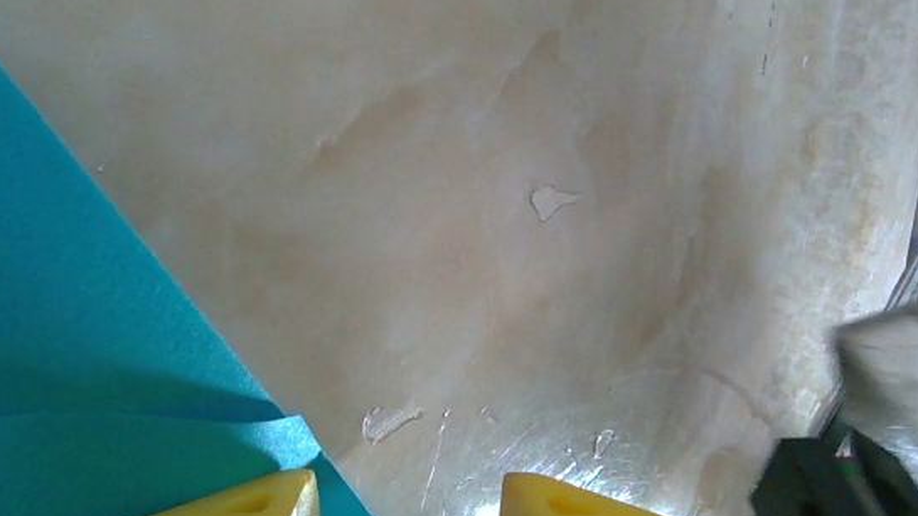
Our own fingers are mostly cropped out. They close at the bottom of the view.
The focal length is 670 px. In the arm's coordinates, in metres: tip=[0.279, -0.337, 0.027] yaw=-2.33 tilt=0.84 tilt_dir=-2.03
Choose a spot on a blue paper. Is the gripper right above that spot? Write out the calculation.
Blue paper: at (37, 339)
Going straight down, the gripper lands at: (356, 475)
Offset right in the picture ≈ -0.042 m
Offset up in the picture ≈ 0.032 m
Picture right, in the arm's axes = (cos(yaw), sin(yaw)) = (cos(-2.33), sin(-2.33)) = (-0.688, -0.725)
Picture up, in the arm's axes = (-sin(yaw), cos(yaw)) = (0.725, -0.688)
Move = offset right × picture right + offset up × picture up = -0.042 × (-0.688, -0.725) + 0.032 × (0.725, -0.688) = (0.052, 0.008) m
Goal = tip + move = (0.279, -0.337) + (0.052, 0.008) = (0.331, -0.329) m
Distance to move = √(0.052² + 0.008²) = 0.053 m
Lined up (within 0.02 m)? 0.053 ≥ 0.02, so no
